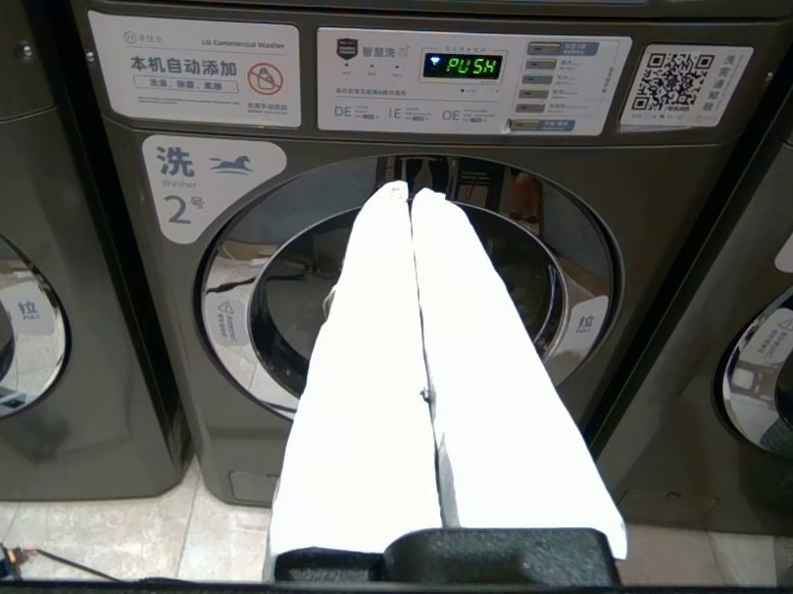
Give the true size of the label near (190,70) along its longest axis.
7.4 inches

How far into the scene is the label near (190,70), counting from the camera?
23.6 inches

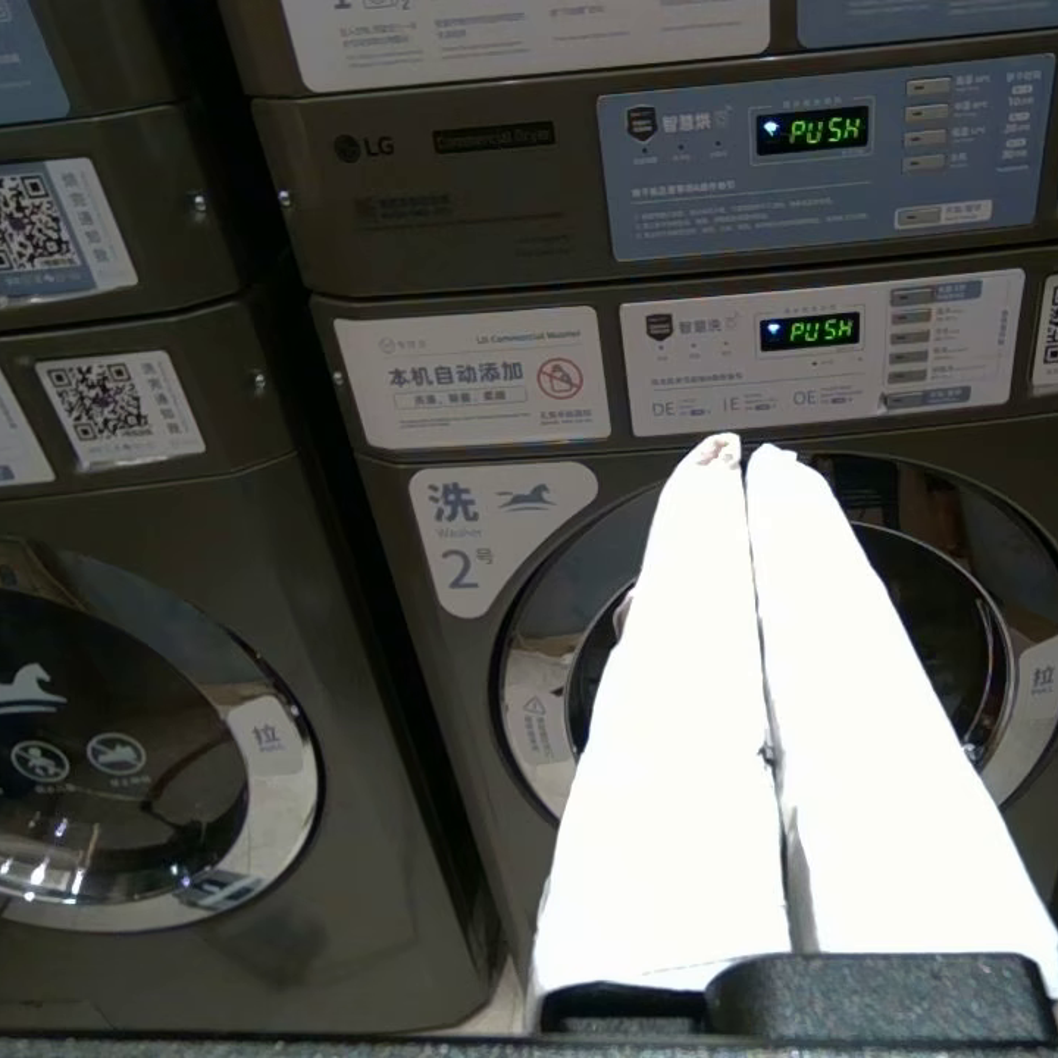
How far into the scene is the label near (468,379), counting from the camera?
27.9 inches

